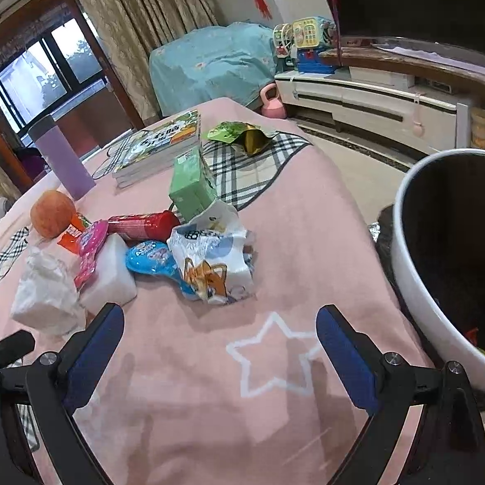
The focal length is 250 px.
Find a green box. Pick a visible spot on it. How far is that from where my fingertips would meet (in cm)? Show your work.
Where the fingertips would meet: at (220, 304), depth ≈ 12.9 cm
Green box: at (193, 187), depth ≈ 22.0 cm
Ahead = object depth − fingertip depth = 22.0 − 12.9 = 9.1 cm
Right of the fingertips ≈ -2.3 cm
Down from the fingertips ≈ -7.8 cm
Total distance = √(ahead² + right² + down²) = √(9.1² + (-2.3)² + (-7.8)²) = 12.2 cm
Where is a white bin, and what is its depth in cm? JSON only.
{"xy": [419, 294], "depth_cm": 9.5}
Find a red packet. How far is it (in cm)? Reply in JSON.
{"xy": [147, 224], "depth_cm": 23.9}
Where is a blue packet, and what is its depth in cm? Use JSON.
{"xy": [151, 259], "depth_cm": 21.5}
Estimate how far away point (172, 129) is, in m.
0.446
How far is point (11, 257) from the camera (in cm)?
44.2
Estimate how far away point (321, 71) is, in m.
1.081
